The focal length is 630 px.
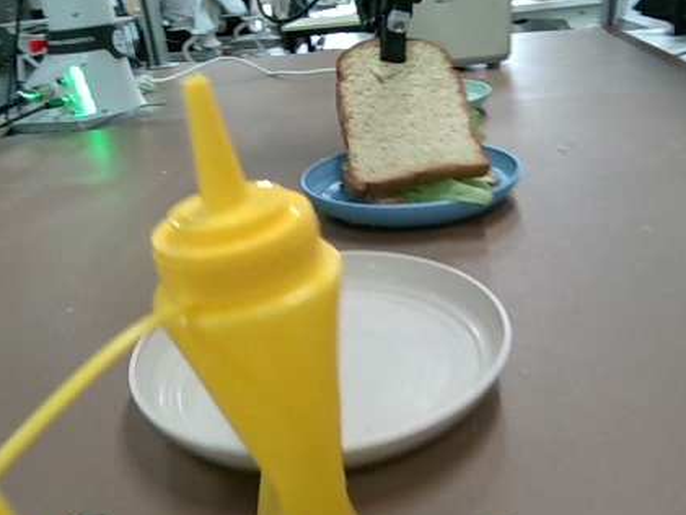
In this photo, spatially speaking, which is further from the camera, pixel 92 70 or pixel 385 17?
pixel 92 70

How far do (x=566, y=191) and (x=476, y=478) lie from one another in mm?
368

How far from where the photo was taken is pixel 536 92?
3.136ft

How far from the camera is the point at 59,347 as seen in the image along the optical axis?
1.290 ft

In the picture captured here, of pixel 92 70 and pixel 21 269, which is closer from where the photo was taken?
pixel 21 269

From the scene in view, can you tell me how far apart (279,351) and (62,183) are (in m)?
0.726

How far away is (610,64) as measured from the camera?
1.101 meters

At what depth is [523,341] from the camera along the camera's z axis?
351mm

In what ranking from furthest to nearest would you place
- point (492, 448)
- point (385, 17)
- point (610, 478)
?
point (385, 17) > point (492, 448) > point (610, 478)

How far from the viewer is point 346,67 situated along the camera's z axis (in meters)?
0.608

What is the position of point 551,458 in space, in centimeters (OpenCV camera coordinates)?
(8.9, 8.6, 26.3)

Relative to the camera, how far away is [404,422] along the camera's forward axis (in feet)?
0.924

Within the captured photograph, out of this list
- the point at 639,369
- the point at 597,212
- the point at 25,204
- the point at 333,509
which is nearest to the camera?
the point at 333,509

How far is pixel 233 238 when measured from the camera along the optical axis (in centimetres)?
11.3

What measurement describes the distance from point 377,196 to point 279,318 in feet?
1.420

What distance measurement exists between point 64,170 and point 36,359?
1.599 ft

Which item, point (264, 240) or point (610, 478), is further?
point (610, 478)

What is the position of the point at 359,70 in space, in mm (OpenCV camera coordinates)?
(15, -174, 604)

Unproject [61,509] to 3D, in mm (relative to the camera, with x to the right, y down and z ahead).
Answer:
(-122, 109, 263)

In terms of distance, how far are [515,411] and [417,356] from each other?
0.061 metres

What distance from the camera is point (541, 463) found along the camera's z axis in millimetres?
262

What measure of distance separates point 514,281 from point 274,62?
4.094ft

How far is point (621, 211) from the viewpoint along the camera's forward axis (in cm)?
51.1
